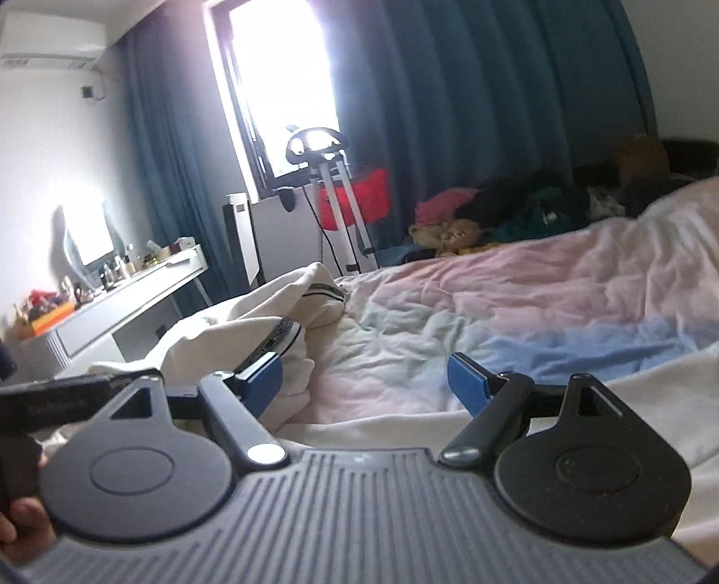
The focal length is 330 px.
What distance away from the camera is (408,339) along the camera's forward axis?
1.440 ft

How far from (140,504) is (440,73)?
1.695 metres

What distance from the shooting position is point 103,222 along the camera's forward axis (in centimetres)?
153.0

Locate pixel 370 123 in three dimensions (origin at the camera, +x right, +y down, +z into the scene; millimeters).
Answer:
(25, -779, 1506)

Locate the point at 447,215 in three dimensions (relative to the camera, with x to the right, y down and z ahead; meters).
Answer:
(0.348, -0.285, 1.362)

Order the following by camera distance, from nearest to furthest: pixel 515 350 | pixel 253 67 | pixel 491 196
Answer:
pixel 515 350
pixel 491 196
pixel 253 67

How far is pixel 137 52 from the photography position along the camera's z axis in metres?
1.511

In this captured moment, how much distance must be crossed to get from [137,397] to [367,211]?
1.264 metres

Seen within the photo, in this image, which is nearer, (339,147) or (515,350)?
(515,350)

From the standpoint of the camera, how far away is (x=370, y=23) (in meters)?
1.299

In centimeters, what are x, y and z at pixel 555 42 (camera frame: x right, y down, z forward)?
(91.2, -115.2, 108.9)

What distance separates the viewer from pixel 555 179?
3.843 ft

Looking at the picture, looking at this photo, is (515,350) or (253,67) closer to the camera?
(515,350)

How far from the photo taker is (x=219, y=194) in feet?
6.051

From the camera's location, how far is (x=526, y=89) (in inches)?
48.60

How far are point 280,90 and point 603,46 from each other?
1781 millimetres

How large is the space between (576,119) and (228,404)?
5.694 ft

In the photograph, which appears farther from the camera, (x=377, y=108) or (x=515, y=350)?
(x=377, y=108)

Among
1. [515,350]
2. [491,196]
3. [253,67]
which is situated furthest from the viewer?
[253,67]

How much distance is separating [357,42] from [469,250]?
3.880 ft

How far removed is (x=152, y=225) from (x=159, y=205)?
0.654ft

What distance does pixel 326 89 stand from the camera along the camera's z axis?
157.2 centimetres

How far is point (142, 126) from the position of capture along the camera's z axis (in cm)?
166.3
